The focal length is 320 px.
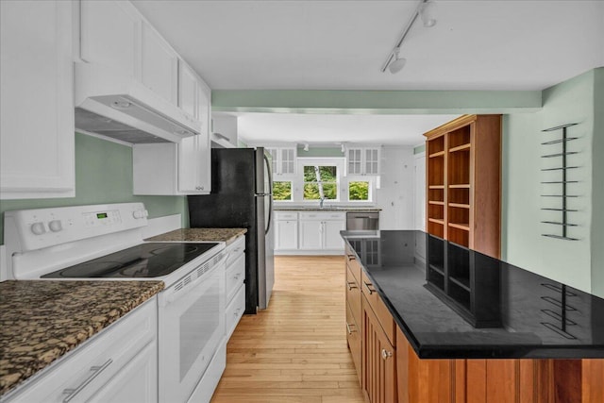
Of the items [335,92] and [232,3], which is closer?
[232,3]

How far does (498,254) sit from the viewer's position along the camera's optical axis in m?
3.90

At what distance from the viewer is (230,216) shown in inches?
129

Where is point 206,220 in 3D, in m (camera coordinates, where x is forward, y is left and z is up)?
(3.24, 0.98, -0.19)

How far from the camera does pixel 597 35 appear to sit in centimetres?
208

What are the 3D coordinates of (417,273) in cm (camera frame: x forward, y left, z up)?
(138, -50, -31)

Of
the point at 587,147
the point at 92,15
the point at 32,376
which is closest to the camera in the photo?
the point at 32,376

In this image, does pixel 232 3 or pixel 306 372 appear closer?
pixel 232 3

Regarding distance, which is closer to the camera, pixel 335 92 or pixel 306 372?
pixel 306 372

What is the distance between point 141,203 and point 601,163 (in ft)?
11.8

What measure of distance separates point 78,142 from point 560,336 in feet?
7.21

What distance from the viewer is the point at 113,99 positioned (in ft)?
4.34

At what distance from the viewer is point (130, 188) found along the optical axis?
2289 millimetres

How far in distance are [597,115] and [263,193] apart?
301cm

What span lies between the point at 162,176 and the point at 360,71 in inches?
70.6

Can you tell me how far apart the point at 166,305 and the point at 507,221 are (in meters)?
3.88

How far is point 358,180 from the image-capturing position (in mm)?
7031

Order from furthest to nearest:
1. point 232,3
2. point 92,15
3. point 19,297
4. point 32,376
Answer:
point 232,3, point 92,15, point 19,297, point 32,376

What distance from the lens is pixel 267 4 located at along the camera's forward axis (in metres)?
1.73

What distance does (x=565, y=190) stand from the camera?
2.88 meters

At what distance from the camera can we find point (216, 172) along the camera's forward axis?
10.8 feet

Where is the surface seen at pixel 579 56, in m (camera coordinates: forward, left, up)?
(2.40, -2.10, 1.10)

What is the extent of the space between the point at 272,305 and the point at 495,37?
10.2ft
